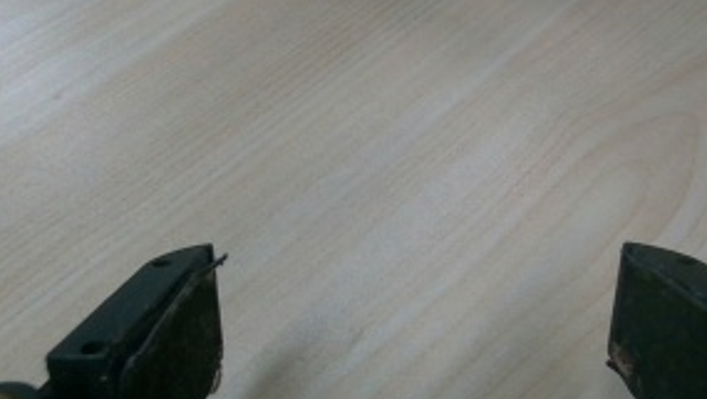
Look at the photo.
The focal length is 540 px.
Between the spot at pixel (633, 273) and the spot at pixel (328, 281), which is further from where the shot was taken?

The spot at pixel (328, 281), by depth.

Taking the spot at pixel (259, 330) as the reference, how far behind it is the spot at pixel (174, 152) in depth? No need to be exact.

The gap is 28 millimeters.

Depth-wise, which is further back, the spot at pixel (358, 189) or the spot at pixel (284, 380)?

The spot at pixel (358, 189) sits farther back.

